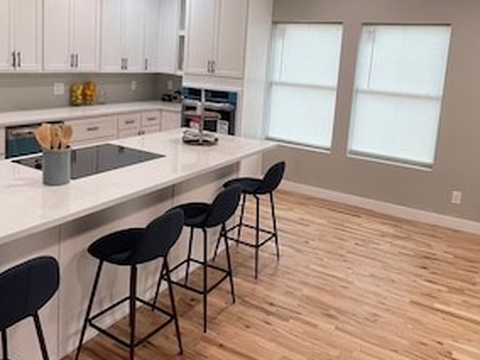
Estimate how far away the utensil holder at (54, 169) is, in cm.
212.5
